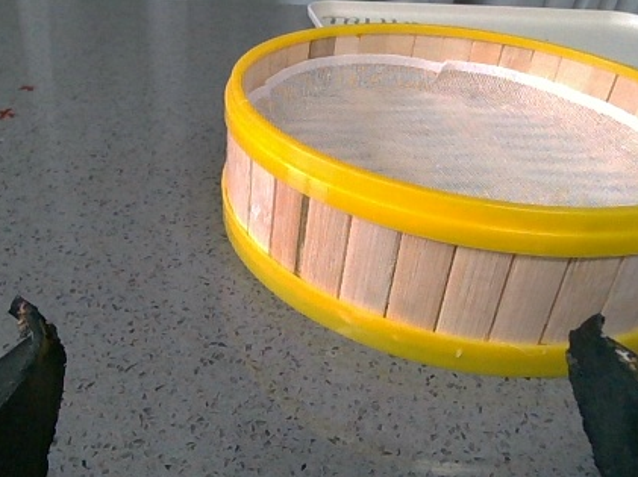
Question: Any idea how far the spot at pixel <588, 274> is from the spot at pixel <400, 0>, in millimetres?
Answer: 598 mm

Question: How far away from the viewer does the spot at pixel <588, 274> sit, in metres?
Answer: 0.202 m

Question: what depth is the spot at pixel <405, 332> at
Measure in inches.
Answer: 8.5 in

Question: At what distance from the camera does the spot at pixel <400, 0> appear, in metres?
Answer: 0.723 m

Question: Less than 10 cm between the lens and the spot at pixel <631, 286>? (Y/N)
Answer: N

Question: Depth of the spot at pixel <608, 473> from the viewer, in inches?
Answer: 3.8 in

